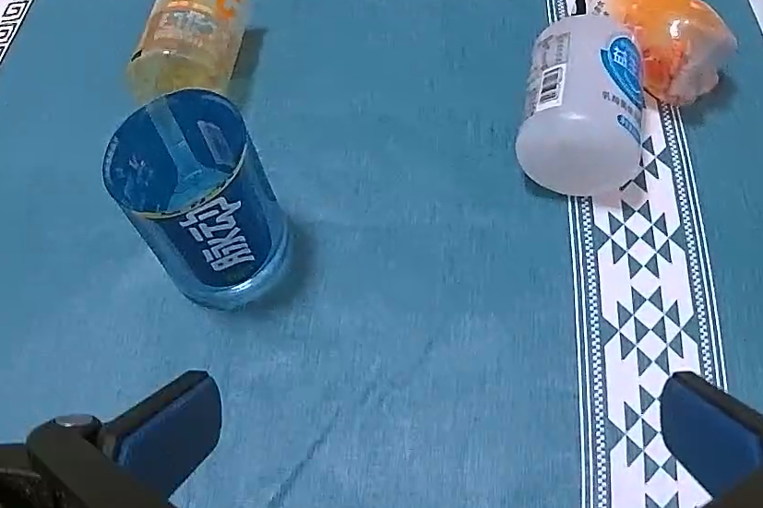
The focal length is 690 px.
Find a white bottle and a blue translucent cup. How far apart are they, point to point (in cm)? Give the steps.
White bottle: at (581, 116), depth: about 30.1 cm
Blue translucent cup: at (182, 166), depth: about 30.9 cm
Offset in the image plane: about 18.6 cm
Depth offset = 30.9 - 30.1 = 0.8 cm
Total distance = sqrt(offset in the image plane^2 + depth offset^2) = sqrt(18.6^2 + 0.8^2) = 18.6 cm
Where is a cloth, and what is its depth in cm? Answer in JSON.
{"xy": [469, 346], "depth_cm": 30.6}
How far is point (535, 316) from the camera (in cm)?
31.3
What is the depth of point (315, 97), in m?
0.39
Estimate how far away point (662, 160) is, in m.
0.35
